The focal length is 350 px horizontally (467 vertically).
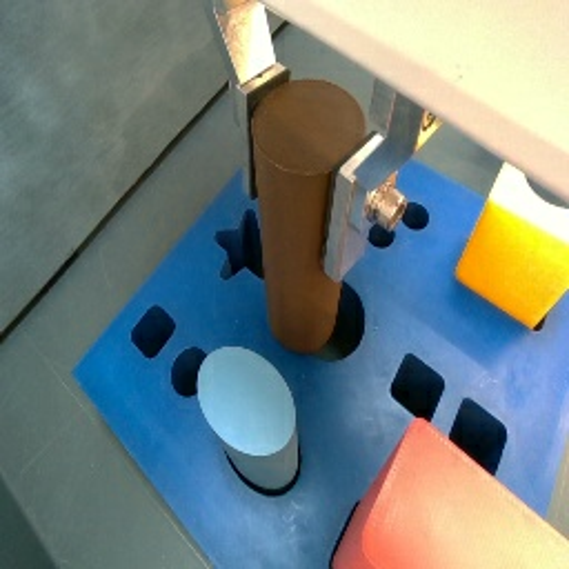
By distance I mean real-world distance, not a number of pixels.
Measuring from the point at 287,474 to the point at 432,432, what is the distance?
0.308 ft

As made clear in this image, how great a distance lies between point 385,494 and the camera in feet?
0.243

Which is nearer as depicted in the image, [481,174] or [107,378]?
[107,378]

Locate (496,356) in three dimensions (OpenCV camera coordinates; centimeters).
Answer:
(11.9, 2.8, 18.7)

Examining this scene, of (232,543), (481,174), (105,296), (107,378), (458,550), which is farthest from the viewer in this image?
(481,174)

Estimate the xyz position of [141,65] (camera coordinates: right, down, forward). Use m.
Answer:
(-0.131, -0.159, 0.330)

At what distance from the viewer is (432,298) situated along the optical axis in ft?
0.672

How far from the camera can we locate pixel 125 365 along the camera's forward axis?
20.2 centimetres

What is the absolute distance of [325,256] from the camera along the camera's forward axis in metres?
0.130

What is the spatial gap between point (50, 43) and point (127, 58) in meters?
0.061

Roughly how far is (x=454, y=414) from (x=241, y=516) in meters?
0.113

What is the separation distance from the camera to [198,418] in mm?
185

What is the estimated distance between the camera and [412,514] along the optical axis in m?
0.073

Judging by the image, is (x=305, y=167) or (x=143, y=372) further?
(x=143, y=372)

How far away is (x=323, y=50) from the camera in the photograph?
406mm

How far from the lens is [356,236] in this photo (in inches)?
4.74

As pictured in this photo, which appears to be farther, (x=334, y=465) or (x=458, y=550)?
(x=334, y=465)

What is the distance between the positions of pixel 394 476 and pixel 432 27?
0.222ft

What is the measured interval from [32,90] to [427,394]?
342mm

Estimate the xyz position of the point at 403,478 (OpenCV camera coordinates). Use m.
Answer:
(0.027, 0.031, 0.075)

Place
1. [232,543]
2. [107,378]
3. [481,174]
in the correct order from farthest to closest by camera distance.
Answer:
[481,174] → [107,378] → [232,543]

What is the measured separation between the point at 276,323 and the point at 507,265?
0.403 feet

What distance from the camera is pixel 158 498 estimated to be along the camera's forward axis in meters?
0.216
